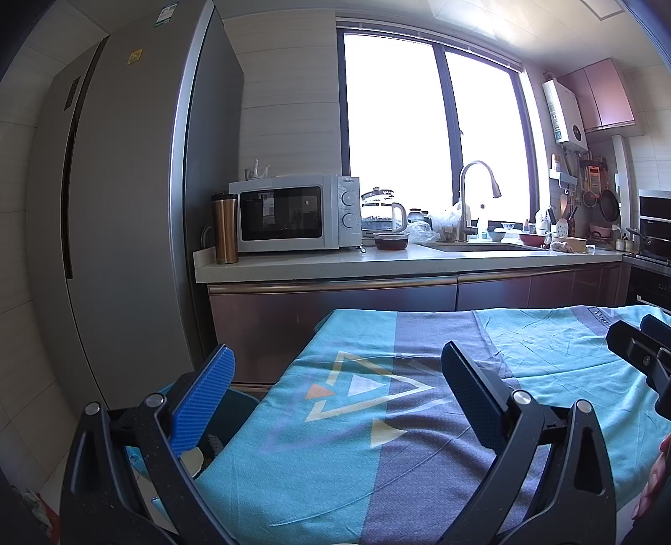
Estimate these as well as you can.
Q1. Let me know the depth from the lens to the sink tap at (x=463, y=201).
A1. 117.4 centimetres

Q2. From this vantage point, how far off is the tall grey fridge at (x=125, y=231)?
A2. 50.6 centimetres

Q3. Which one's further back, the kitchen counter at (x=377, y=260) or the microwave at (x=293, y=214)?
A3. the microwave

